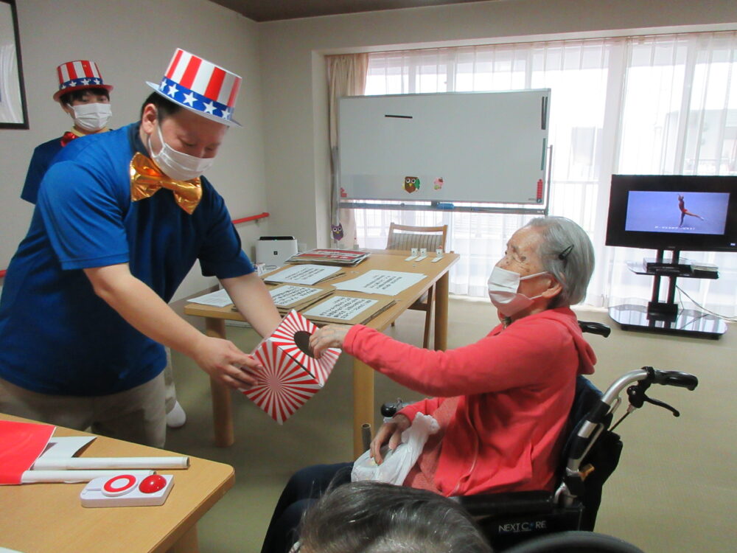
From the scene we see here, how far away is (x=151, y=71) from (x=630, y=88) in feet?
11.7

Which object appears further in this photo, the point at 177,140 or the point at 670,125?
the point at 670,125

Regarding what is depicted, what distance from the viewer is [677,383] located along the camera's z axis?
3.62ft

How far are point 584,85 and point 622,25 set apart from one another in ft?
1.61

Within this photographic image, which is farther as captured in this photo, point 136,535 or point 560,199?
point 560,199

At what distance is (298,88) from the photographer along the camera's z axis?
4.57m

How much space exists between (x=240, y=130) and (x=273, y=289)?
2713 mm

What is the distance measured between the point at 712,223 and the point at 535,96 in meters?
1.58

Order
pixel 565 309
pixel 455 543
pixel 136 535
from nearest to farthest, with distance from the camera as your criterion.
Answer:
pixel 455 543, pixel 136 535, pixel 565 309

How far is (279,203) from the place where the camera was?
16.0 feet

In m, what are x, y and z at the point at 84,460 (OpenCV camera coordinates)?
(-0.50, 0.32, 0.91)

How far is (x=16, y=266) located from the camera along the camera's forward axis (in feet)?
3.84

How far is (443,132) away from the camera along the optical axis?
4.31m

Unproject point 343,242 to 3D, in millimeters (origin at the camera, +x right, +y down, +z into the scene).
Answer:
(-239, -325, 4980)

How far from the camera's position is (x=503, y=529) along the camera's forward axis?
106cm

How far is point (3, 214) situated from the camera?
256 centimetres

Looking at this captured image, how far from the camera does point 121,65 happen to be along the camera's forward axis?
3.20 meters

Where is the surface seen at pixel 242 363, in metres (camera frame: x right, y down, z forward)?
(-0.27, 0.19, 1.11)

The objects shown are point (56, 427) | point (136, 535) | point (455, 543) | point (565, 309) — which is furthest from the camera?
point (565, 309)

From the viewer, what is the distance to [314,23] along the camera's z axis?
14.4ft

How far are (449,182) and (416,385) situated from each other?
11.4 ft

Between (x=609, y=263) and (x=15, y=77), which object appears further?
(x=609, y=263)

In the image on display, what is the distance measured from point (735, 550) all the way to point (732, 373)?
173 cm
